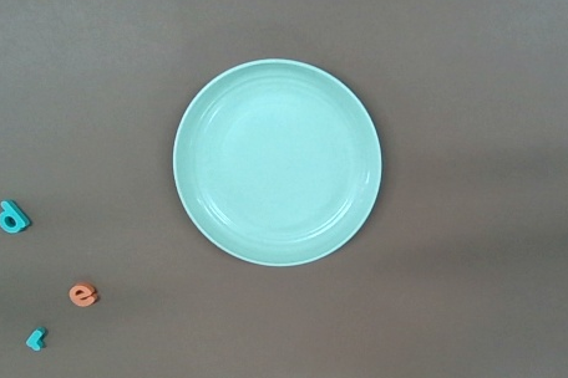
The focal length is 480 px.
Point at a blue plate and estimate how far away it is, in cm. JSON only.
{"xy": [275, 154], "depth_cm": 47.6}
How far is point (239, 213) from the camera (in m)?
0.495
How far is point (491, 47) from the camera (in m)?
0.448
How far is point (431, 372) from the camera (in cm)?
57.1
